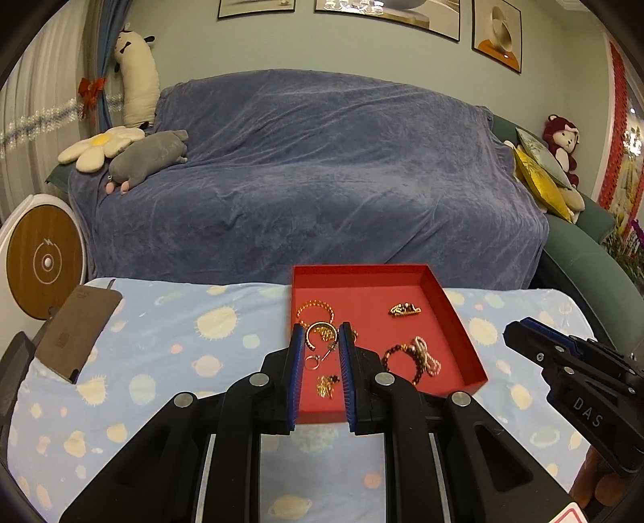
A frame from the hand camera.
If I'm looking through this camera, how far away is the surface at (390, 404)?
It's roughly 0.068 m from the lens.
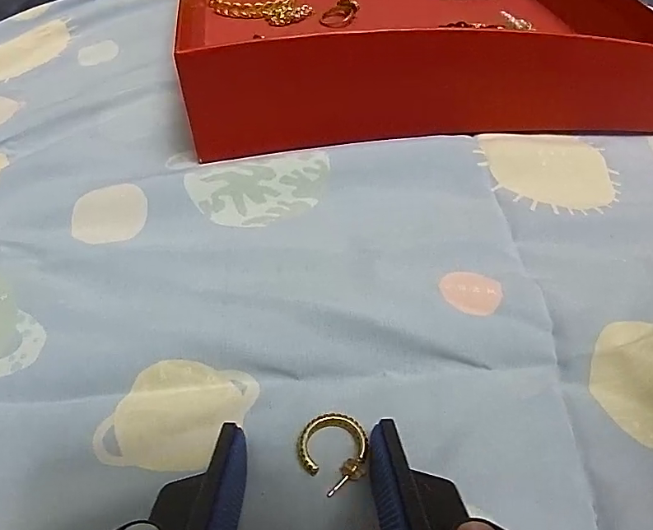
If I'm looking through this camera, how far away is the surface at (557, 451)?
It's roughly 0.121 m from the lens.
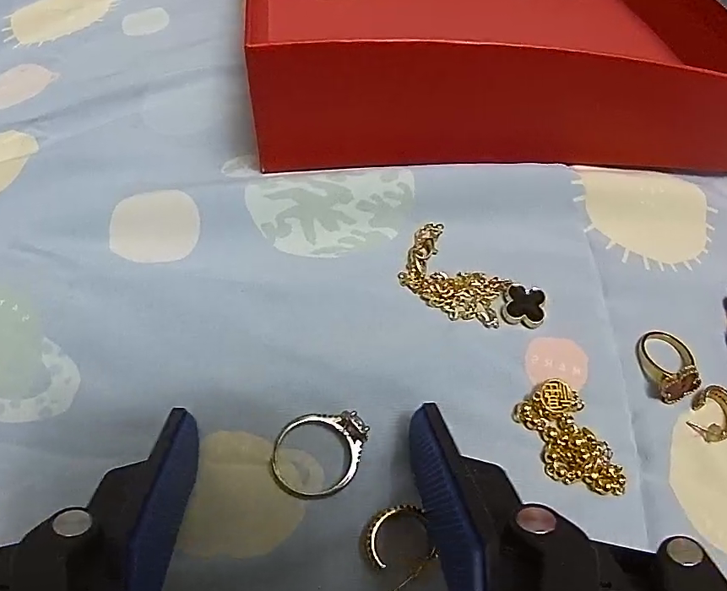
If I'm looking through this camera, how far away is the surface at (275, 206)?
It's roughly 0.160 m from the lens.
